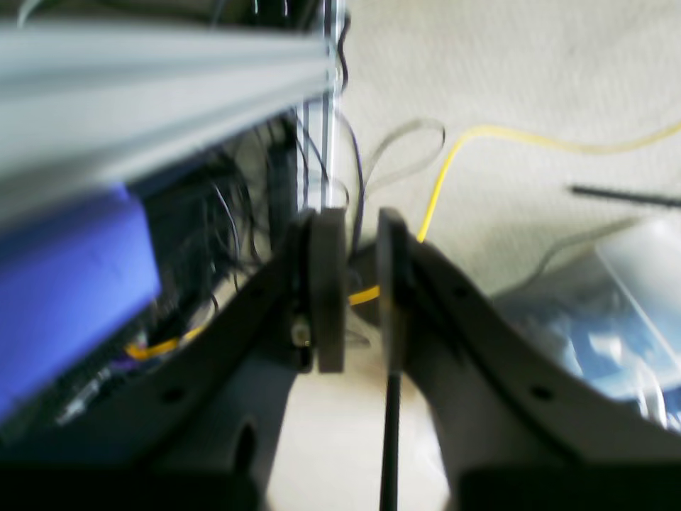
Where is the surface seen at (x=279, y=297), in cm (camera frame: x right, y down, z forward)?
(-1.3, 0.9, 8.7)

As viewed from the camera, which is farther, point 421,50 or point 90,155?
point 421,50

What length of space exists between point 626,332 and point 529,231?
0.23 m

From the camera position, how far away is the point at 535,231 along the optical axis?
0.68 metres

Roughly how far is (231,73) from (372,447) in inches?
40.32

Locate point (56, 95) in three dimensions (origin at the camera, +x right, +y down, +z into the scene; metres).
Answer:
(-0.099, -0.056, 0.140)

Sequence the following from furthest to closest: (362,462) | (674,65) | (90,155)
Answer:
(362,462) → (674,65) → (90,155)

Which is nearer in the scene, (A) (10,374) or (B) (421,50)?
(A) (10,374)

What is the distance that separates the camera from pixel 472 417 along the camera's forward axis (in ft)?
0.22

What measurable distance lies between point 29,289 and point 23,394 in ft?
0.10

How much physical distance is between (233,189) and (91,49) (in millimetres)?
578

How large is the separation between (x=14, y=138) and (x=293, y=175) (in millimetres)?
549

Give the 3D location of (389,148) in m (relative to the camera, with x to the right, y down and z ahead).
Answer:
(0.084, -0.181, 0.657)

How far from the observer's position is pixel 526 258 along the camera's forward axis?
711 mm

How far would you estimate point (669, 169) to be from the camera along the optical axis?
593mm

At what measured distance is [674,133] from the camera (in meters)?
0.57

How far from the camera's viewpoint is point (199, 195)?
635 millimetres

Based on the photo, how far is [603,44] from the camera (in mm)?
532

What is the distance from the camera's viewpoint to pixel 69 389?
1.417ft

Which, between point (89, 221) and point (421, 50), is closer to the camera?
point (89, 221)

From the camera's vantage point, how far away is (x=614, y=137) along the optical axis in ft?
1.92

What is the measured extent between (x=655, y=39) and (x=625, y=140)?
139 millimetres

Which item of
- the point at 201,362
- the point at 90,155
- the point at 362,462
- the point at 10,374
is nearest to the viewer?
the point at 201,362
